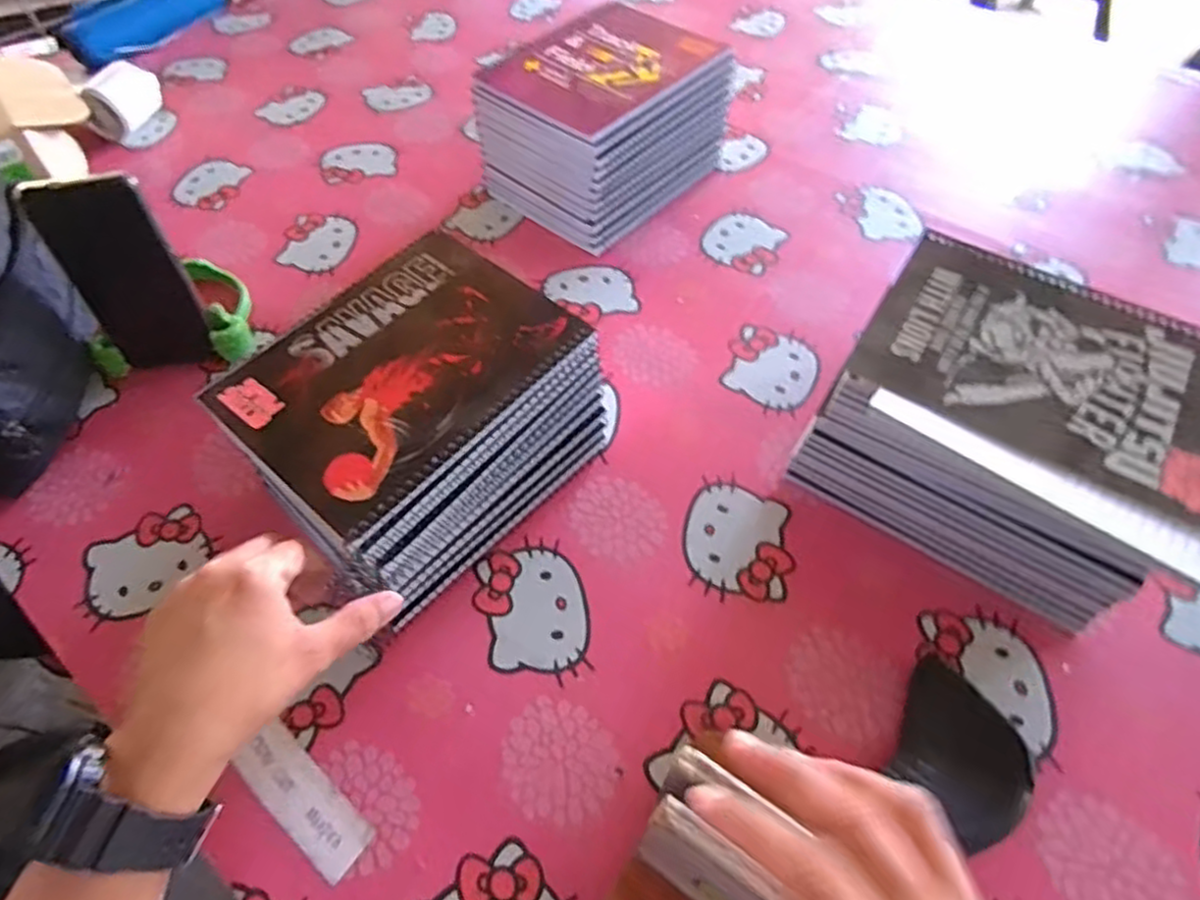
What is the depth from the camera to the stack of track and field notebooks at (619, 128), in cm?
67.9
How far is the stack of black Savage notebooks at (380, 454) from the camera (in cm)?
46.5
